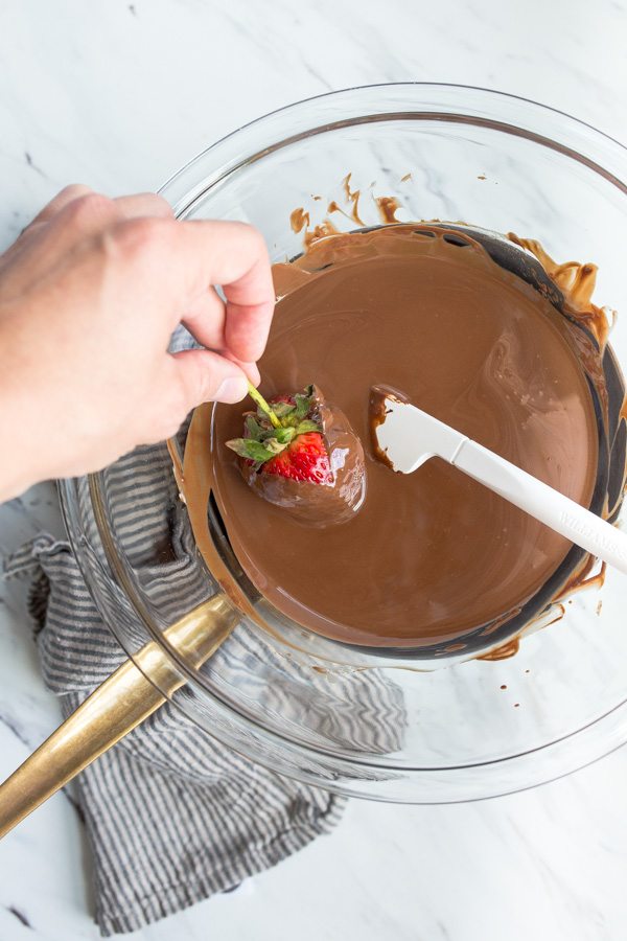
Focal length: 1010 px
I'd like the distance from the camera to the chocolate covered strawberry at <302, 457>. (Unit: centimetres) The depth is 36.1 cm.
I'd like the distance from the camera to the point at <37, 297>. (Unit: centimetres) The depth is 27.0 cm.
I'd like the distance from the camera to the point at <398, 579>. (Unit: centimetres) The depth is 39.3 cm.
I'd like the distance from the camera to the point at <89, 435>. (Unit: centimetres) The depth is 27.8 cm.
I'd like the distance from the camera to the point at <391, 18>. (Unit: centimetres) The depth is 41.5 cm.
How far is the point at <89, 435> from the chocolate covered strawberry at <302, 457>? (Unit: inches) About 4.0 in, straight-line.
